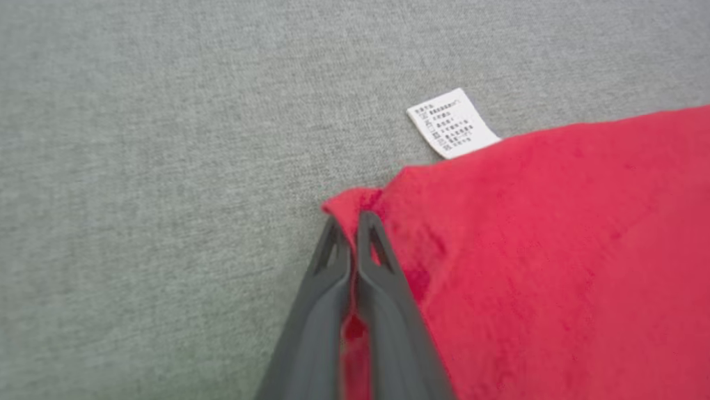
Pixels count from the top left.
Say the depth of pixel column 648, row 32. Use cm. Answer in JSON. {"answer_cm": 16.3}
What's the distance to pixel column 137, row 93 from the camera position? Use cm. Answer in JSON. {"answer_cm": 12.3}
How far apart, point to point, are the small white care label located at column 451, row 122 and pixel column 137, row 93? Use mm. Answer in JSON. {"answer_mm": 117}
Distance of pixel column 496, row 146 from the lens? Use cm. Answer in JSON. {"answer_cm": 12.9}
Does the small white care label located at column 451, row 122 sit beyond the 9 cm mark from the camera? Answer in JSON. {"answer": true}
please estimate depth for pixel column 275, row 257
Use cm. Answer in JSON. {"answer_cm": 10.8}
